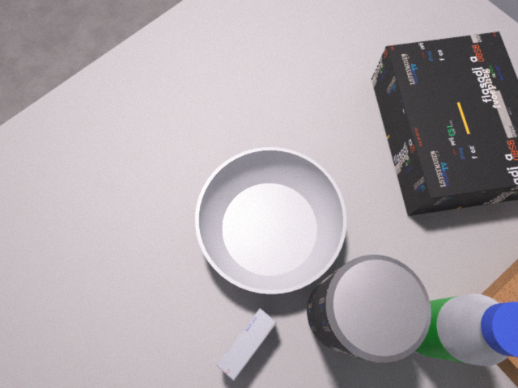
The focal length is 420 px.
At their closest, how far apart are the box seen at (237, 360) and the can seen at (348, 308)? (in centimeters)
3
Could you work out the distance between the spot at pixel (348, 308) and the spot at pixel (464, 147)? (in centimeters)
20
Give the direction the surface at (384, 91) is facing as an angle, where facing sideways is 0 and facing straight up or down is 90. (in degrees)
0
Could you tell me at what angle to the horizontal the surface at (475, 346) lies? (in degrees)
71
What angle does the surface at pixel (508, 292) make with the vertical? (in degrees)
90
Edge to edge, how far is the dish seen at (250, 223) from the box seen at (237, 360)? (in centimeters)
1
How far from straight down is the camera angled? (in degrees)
18
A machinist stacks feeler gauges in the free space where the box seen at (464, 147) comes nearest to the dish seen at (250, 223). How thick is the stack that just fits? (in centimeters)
7
